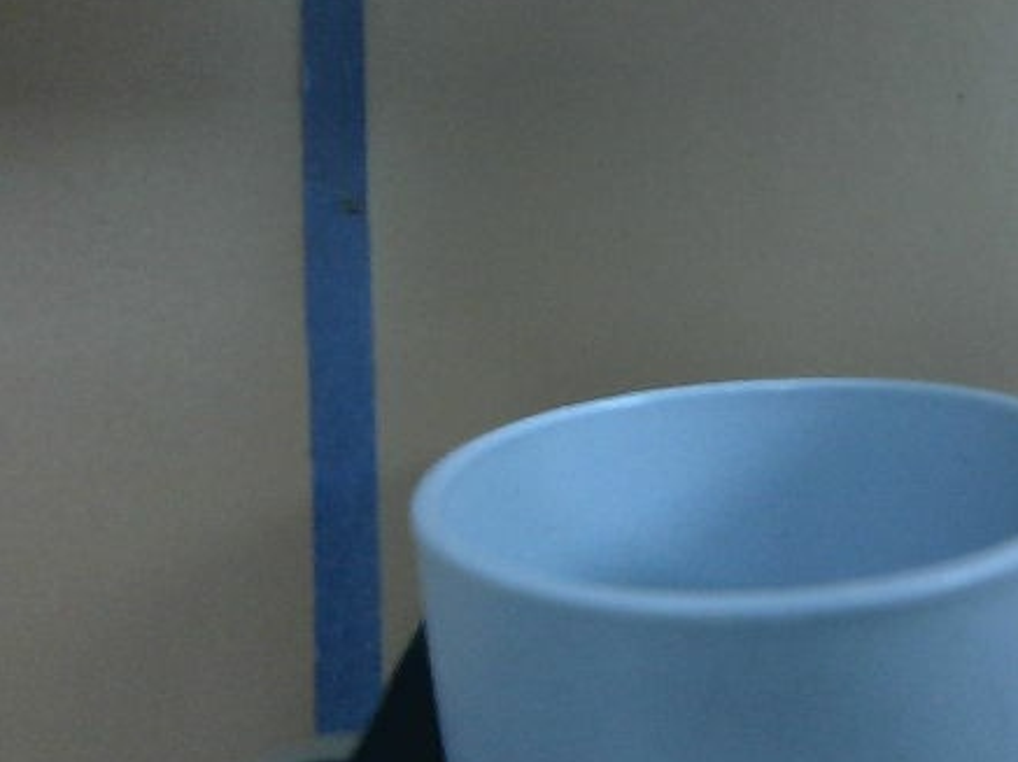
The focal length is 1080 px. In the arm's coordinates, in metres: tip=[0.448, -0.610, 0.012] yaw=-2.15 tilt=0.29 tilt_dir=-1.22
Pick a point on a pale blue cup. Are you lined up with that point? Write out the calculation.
Pale blue cup: at (786, 574)
Where the gripper would land: (753, 637)
Gap right in the picture ≈ 0.004 m
Gap up in the picture ≈ 0.010 m
Picture right, in the arm's axes = (cos(yaw), sin(yaw)) = (cos(-2.15), sin(-2.15)) = (-0.547, -0.837)
Picture up, in the arm's axes = (-sin(yaw), cos(yaw)) = (0.837, -0.547)
Move = gap right · picture right + gap up · picture up = 0.004 · (-0.547, -0.837) + 0.010 · (0.837, -0.547) = (0.006, -0.009) m
Goal = tip + move = (0.448, -0.610) + (0.006, -0.009) = (0.454, -0.619) m
Distance to move = √(0.006² + (-0.009)²) = 0.011 m
Lined up (within 0.02 m)? 0.011 < 0.02, so yes
